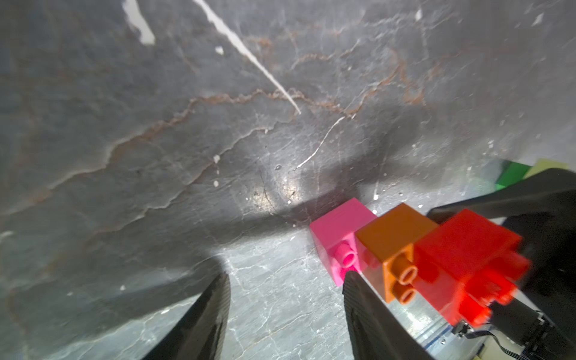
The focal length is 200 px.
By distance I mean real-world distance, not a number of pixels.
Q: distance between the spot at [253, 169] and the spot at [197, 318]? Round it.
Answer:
Approx. 5 cm
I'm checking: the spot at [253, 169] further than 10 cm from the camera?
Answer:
No
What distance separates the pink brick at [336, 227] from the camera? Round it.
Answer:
Approx. 11 cm
